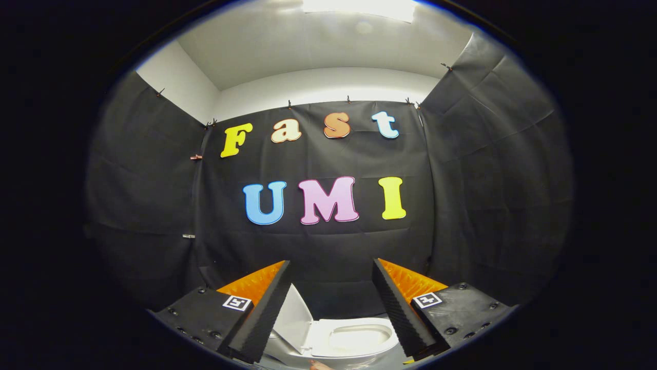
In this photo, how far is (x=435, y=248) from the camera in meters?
0.91

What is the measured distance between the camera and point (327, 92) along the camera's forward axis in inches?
62.67

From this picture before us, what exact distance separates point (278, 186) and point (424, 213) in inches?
38.38

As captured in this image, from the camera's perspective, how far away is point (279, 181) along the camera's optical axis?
42.29 inches

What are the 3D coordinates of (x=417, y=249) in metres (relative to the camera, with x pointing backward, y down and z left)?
(-0.928, 0.424, -0.542)

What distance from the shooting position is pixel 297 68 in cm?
189.2

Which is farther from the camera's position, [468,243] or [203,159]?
[203,159]

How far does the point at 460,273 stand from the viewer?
702 millimetres

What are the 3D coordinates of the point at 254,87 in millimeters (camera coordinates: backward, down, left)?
(-1809, -1757, 1160)

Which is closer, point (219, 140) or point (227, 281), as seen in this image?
point (227, 281)

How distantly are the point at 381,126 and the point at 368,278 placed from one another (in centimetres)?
125.5

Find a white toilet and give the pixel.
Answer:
(354,339)

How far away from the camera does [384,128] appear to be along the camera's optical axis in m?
1.20

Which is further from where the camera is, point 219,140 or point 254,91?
point 254,91

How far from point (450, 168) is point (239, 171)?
1515 millimetres

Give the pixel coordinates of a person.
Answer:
(321, 365)

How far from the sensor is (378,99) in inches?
55.21

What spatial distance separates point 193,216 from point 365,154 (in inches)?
57.14

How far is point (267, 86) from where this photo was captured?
1.78 meters

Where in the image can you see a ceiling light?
(359,7)
